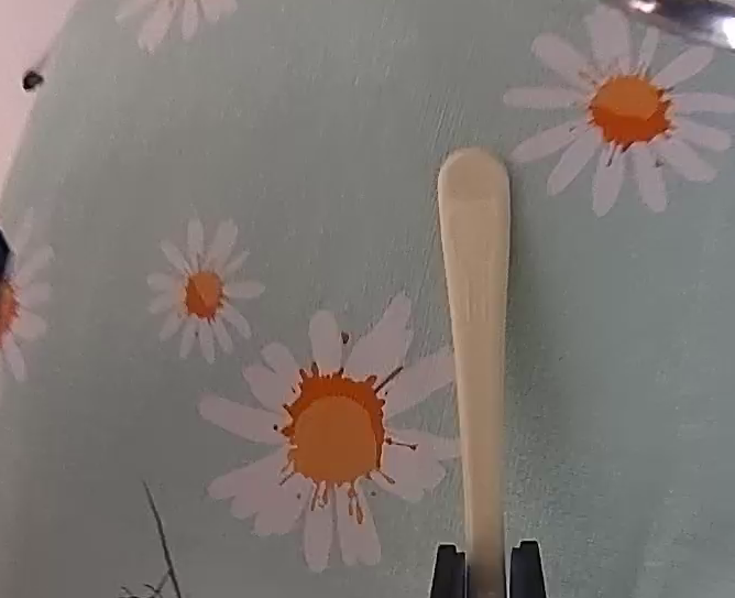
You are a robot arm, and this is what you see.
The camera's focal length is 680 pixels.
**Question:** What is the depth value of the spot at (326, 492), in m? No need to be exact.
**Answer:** The spot at (326, 492) sits about 0.16 m away.

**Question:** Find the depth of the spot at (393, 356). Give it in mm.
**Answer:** 158 mm or so.

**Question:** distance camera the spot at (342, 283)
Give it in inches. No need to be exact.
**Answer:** Around 7 in.

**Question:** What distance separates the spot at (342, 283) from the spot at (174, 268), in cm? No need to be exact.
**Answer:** Around 5 cm, point to point.

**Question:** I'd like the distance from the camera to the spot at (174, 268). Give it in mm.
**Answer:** About 184 mm from the camera.

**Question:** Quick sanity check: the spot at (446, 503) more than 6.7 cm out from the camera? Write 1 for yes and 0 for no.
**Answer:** 1

